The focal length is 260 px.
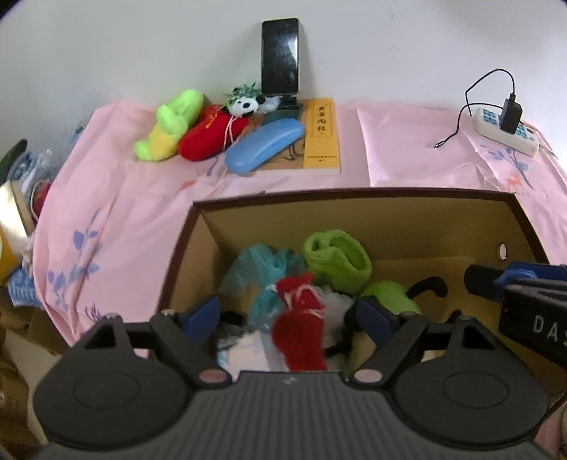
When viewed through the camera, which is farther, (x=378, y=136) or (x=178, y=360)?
(x=378, y=136)

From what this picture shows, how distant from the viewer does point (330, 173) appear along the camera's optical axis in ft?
1.222

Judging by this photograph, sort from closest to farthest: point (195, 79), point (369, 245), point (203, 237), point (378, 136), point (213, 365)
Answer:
point (213, 365) < point (203, 237) < point (369, 245) < point (378, 136) < point (195, 79)

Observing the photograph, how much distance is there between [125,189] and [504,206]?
1.828 feet

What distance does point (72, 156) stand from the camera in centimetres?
41.8

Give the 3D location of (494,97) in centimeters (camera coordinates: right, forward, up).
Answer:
(47.1, 41.9, 32.4)

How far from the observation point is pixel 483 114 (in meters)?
0.422

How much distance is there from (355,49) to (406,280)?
439mm

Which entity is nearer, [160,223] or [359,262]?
[359,262]

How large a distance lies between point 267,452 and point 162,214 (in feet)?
1.297

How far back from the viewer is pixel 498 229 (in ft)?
0.708

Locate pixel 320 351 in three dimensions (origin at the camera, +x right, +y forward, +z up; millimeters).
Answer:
(19, 166, -78)

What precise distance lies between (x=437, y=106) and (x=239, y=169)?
46.1 cm

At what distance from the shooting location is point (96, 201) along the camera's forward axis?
410mm

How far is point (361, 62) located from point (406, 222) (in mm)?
392

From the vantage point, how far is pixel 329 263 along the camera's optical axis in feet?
0.748

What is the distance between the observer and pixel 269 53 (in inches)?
15.78

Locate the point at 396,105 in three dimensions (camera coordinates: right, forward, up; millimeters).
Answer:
(225, 497, 283)

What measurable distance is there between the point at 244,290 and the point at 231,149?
0.233 m

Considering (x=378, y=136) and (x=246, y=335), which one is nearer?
(x=246, y=335)

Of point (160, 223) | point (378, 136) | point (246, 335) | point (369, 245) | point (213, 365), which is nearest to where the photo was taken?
point (213, 365)

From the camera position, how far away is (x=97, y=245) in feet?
1.169

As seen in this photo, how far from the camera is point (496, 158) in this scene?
1.243 ft
